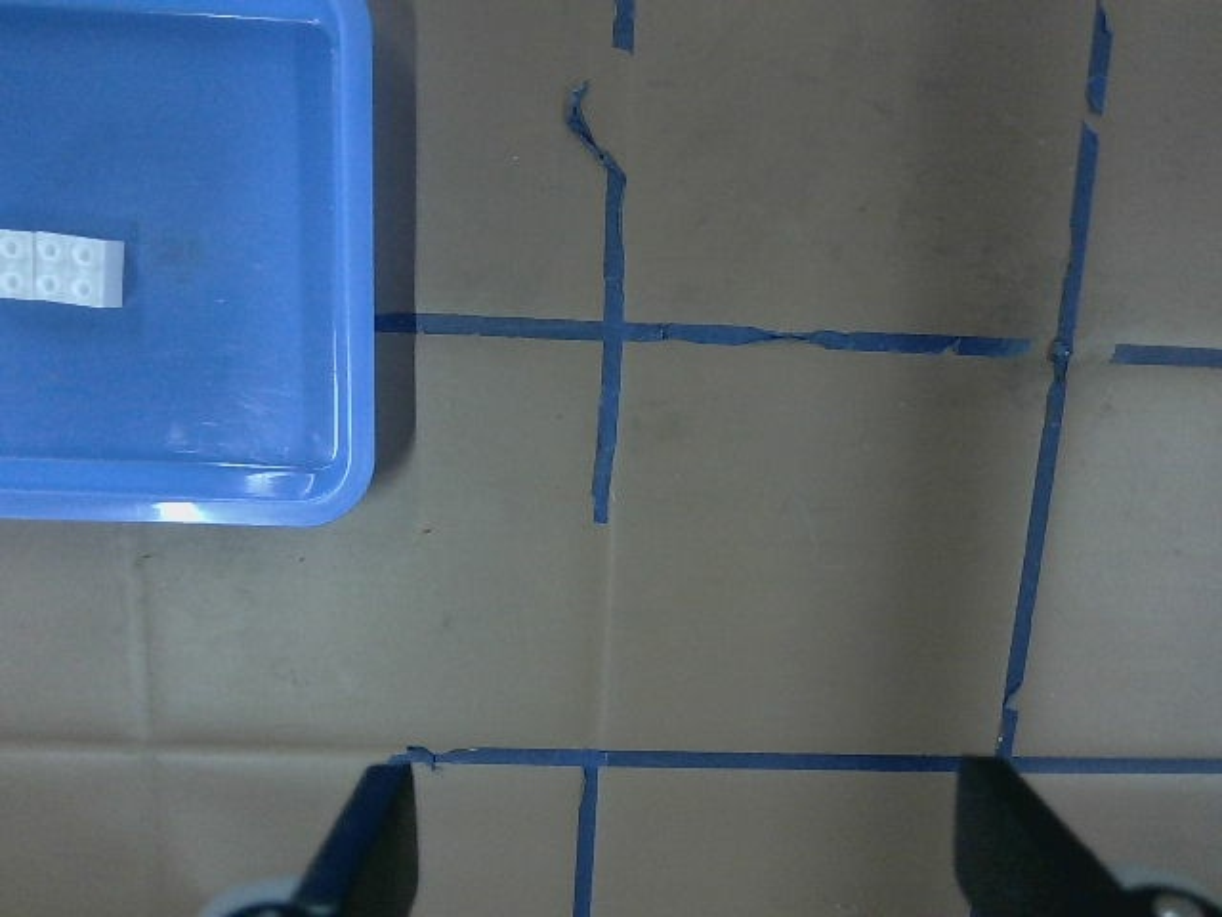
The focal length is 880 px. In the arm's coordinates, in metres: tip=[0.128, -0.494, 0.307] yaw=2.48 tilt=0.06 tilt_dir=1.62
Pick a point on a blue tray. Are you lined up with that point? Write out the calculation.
Blue tray: pixel (197, 132)
Spot straight below the gripper: (616, 487)
Error right in the image ≈ -0.200 m
Error up in the image ≈ 0.182 m
Image right, in the arm's axes = (cos(yaw), sin(yaw)) = (cos(2.48), sin(2.48)) = (-0.789, 0.614)
Image up, in the arm's axes = (-sin(yaw), cos(yaw)) = (-0.614, -0.789)
Move = error right · image right + error up · image up = -0.200 · (-0.789, 0.614) + 0.182 · (-0.614, -0.789) = (0.046, -0.266) m
Target = tip + move = (0.128, -0.494) + (0.046, -0.266) = (0.174, -0.760) m
Length of the move = √(0.046² + (-0.266)²) = 0.270 m
Lined up (within 0.02 m)? 0.270 ≥ 0.02, so no
